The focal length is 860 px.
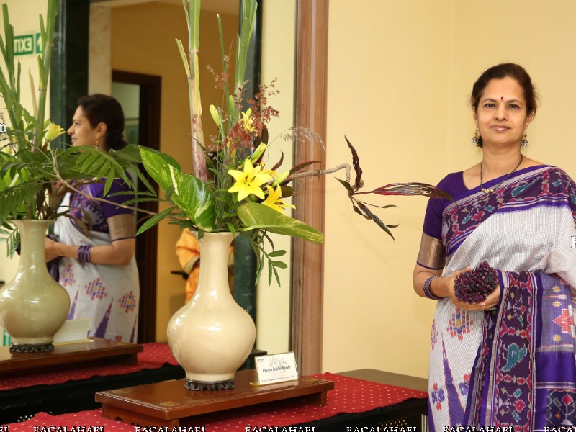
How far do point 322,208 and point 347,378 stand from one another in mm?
706

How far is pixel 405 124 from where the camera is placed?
3.24 m

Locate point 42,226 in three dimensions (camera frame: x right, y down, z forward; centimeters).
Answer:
(-60, 3, 214)

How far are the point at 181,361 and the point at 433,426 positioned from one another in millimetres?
680

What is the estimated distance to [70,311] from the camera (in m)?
2.31

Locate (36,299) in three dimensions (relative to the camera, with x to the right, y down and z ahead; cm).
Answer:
(-60, 20, 210)

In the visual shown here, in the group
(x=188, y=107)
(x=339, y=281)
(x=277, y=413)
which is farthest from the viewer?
(x=339, y=281)

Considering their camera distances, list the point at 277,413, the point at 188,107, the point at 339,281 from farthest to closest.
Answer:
the point at 339,281 → the point at 188,107 → the point at 277,413

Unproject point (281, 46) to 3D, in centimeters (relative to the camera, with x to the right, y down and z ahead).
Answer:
(-2, -56, 285)

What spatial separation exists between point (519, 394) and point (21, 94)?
1.42m

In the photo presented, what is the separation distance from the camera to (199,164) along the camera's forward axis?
185 cm

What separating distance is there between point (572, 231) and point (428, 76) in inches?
58.4

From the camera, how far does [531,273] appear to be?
2000 mm

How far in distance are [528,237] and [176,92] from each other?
39.9 inches

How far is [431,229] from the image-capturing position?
2.26 metres

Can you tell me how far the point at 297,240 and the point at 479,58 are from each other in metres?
1.15

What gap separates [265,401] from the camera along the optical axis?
1792 mm

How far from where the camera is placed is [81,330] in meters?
2.28

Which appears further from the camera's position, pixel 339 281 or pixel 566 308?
pixel 339 281

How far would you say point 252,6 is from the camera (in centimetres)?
198

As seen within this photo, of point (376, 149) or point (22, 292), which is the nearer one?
point (22, 292)

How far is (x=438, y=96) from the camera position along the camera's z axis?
342 centimetres
